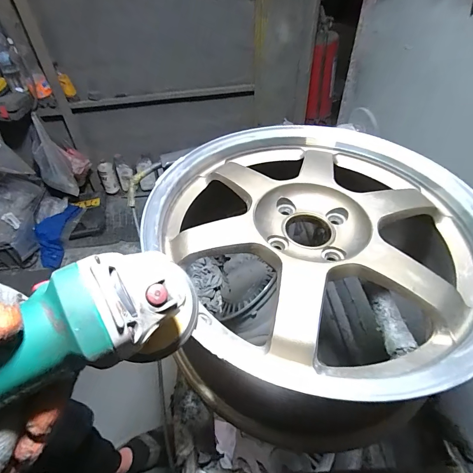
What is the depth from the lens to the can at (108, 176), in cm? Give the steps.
Edge pixels: (102, 161), (114, 195)
Actual size across the line of sight ≈ 20.1 cm
Size in pixels = √((114 − 102)² + (195 − 161)²) = 36 px
Focal length ≈ 320 px
Depth = focal length × actual size / size in pixels = 320 × 20.1 / 36 = 178.7 cm
